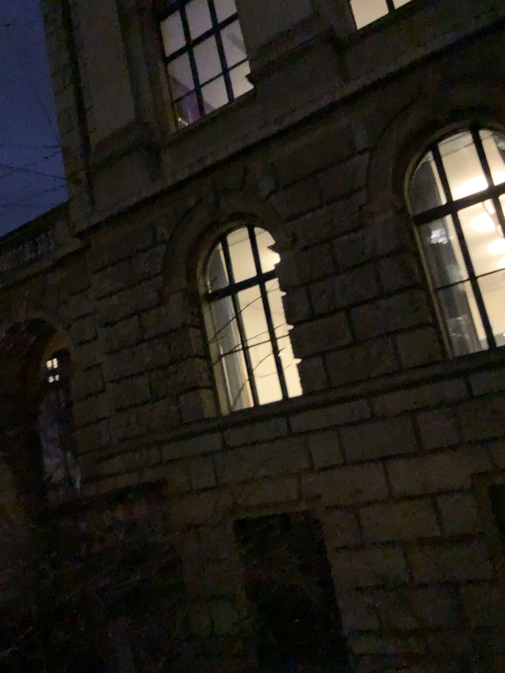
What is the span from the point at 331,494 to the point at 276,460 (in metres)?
0.17

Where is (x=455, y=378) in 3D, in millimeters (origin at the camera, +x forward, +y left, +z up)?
(727, -263, -64)

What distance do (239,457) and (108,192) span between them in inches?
34.2

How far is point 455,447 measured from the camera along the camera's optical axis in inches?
35.5

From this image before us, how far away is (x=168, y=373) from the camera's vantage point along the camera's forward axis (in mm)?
1230

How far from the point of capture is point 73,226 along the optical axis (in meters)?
1.26

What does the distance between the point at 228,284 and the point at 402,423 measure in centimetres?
42

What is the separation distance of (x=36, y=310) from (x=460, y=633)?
1.53 m

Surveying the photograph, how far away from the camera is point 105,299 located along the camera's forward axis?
1340 millimetres

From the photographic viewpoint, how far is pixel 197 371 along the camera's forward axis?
3.97 feet

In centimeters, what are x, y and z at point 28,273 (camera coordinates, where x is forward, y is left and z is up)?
(127, 50, 13)

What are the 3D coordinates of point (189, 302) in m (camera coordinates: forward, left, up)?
(1.12, 0.12, 0.05)

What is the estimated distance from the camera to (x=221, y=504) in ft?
5.02

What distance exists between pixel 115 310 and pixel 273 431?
0.47 meters

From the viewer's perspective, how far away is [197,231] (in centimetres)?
102

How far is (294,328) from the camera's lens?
1145mm

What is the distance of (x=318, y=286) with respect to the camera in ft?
3.51
